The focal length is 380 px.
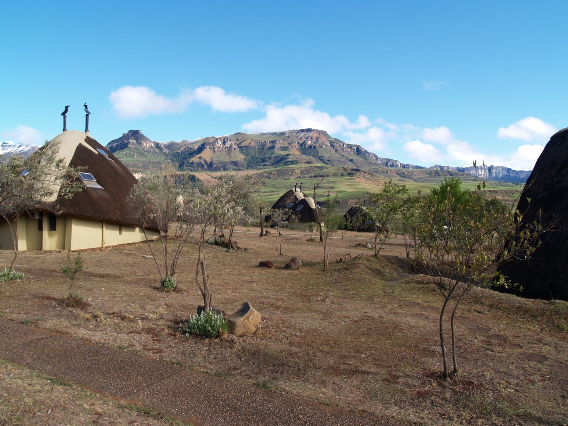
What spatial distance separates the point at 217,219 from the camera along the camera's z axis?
10323mm

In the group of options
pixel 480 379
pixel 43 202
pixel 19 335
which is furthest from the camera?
pixel 43 202

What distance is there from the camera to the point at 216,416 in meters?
5.25

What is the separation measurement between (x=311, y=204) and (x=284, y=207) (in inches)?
204

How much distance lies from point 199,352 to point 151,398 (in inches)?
83.4

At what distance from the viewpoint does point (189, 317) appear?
9.97 meters

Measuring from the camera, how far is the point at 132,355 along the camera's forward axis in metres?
7.34

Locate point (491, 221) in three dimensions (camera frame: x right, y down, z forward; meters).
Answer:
(3.41, 0.14, 6.27)

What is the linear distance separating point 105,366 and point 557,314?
1185 centimetres

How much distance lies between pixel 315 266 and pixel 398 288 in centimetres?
584

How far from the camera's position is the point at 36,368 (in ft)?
20.9

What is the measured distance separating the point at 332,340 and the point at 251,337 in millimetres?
1898

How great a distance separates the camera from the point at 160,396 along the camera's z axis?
18.7 ft

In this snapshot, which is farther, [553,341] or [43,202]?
[43,202]

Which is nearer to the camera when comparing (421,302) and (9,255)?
(421,302)

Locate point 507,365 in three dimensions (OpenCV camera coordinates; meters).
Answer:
(4.41, 3.02, 7.52)

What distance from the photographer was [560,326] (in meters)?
10.3

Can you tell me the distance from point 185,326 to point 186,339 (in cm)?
55

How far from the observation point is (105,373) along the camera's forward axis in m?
6.41

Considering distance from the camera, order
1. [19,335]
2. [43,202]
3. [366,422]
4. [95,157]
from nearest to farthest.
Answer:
[366,422] < [19,335] < [43,202] < [95,157]

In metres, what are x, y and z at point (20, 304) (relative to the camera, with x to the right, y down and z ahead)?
(-7.14, 2.47, 10.33)

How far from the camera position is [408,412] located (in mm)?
5581

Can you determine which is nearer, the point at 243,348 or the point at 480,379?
the point at 480,379
